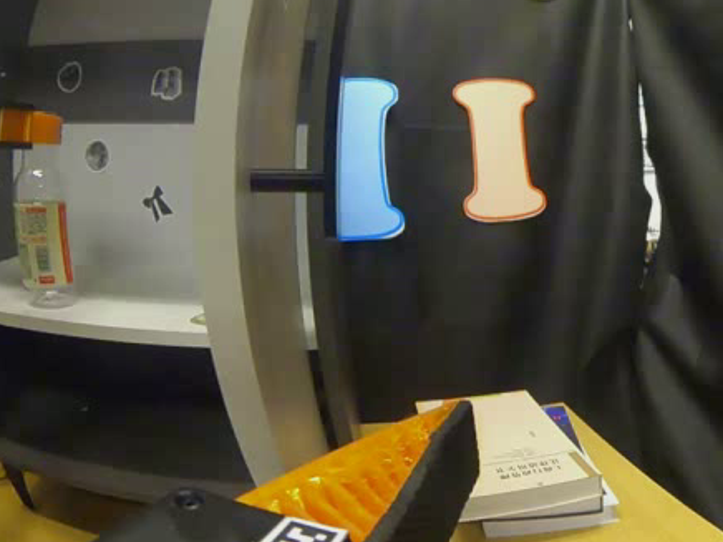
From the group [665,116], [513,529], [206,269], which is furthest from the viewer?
[665,116]

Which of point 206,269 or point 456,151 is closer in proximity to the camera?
point 206,269

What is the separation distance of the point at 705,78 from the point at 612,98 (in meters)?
0.239

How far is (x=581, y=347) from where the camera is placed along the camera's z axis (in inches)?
43.18

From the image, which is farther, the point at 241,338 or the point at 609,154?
the point at 609,154

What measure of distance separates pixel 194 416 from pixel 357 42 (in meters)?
0.749

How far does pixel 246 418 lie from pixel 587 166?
3.282 ft

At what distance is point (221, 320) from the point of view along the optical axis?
0.213 m

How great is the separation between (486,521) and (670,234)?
2.572 feet

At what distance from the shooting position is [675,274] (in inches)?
38.18

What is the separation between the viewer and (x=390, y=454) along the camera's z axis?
13.4 cm

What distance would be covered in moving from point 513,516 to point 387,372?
0.500 metres

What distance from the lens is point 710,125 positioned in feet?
2.588

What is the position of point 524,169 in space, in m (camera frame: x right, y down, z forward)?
(0.323, -0.229, 1.000)

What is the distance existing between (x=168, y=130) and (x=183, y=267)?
226 mm

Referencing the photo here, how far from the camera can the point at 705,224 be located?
83.1cm

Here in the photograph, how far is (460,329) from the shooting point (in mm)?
1044

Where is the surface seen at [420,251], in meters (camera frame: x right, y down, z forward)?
(0.111, -0.043, 0.996)

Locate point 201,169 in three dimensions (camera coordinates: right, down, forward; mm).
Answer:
(-63, -39, 195)

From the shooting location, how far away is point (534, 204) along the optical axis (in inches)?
40.08

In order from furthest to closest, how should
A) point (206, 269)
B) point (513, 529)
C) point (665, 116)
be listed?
point (665, 116), point (513, 529), point (206, 269)

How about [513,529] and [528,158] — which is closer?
[513,529]

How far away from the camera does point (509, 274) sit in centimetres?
103.8
